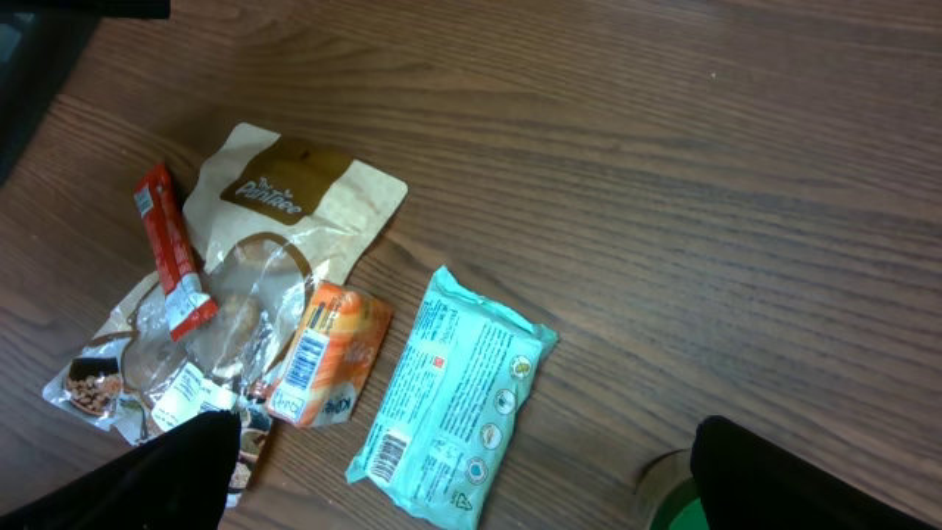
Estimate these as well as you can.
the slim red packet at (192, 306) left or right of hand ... left
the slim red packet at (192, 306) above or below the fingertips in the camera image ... above
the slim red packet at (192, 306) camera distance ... 292 millimeters
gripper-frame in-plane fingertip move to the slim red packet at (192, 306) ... 170 millimeters to the left; 75 millimeters down
